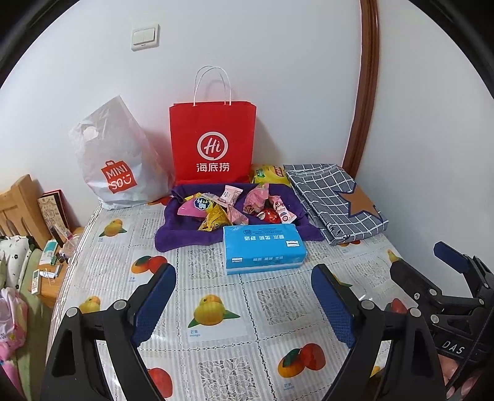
With the camera turning leftward, would whatever is at the centre of the current view leave the shot earlier or later than the white Miniso plastic bag @ (117, 160)?
earlier
If you crop this photo a little at a time from the bottom edge, which of the yellow snack packet @ (267, 174) or the blue tissue pack @ (262, 248) gets cut off first?
the blue tissue pack
